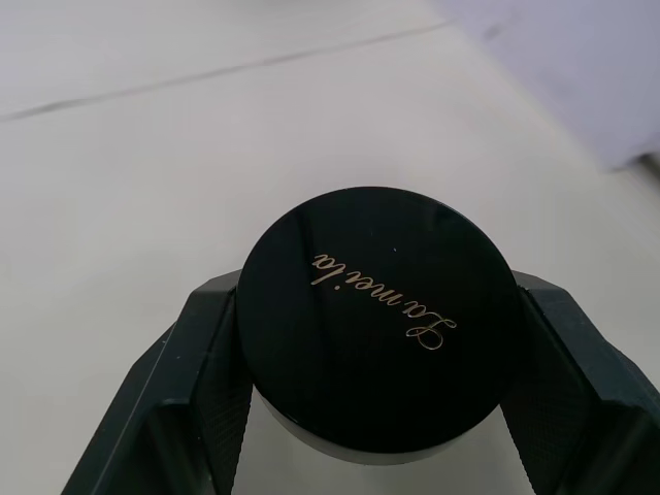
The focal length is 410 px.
[INFO] the spot at pixel (364, 253) to the spot at pixel (284, 314) dist (centimetres): 1.9
[INFO] depth at the black compact at (376, 317) (centimetres): 7.0
[INFO] depth reading for the spot at pixel (284, 314) (centimetres): 7.0
